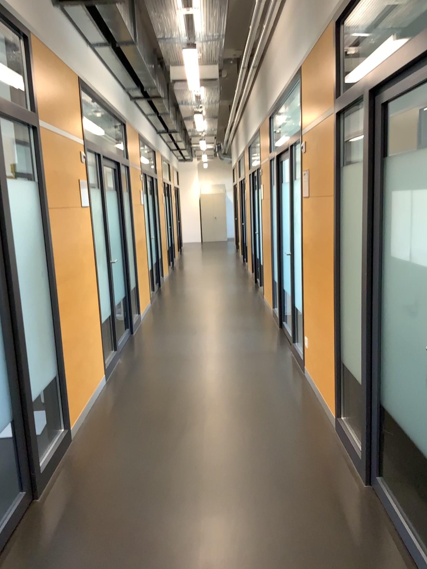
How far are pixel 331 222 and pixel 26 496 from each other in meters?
2.46

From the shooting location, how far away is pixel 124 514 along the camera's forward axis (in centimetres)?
247

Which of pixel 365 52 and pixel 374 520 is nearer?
pixel 374 520

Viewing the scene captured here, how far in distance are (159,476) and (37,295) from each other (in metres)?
1.28

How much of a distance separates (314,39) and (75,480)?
3.56 meters

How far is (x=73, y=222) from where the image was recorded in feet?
11.3

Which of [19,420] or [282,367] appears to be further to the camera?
[282,367]

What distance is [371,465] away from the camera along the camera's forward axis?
258 cm

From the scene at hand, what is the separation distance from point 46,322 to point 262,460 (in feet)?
5.19

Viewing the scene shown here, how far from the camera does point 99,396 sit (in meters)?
3.99

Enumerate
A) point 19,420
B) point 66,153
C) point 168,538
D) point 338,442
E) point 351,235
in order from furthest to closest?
point 66,153
point 338,442
point 351,235
point 19,420
point 168,538

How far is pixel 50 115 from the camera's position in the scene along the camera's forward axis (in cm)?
306

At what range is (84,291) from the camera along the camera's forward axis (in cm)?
373

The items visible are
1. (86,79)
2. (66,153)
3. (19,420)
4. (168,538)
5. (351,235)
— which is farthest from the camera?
(86,79)

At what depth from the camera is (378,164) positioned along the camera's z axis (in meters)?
2.21

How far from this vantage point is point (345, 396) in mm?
3311

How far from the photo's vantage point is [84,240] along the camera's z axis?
12.3ft

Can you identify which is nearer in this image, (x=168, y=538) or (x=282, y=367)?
(x=168, y=538)

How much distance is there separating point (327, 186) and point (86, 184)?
194cm

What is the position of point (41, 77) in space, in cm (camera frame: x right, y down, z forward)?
(-107, -130, 296)

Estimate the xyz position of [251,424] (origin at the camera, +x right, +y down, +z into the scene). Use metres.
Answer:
(0.27, 0.99, 3.37)

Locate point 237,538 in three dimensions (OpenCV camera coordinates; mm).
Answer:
(115, 1194, 2252)

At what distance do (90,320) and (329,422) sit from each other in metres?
2.00
